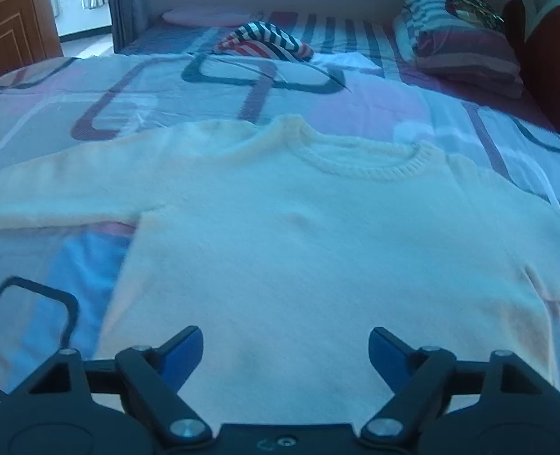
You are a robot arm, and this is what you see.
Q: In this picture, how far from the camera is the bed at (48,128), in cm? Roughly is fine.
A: about 39 cm
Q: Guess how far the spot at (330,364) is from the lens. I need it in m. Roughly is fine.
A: about 0.21 m
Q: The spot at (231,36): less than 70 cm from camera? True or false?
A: false
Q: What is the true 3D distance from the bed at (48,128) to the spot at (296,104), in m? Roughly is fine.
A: about 0.36 m
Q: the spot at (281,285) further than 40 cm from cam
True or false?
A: false
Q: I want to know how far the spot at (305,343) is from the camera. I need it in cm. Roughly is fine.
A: about 22 cm
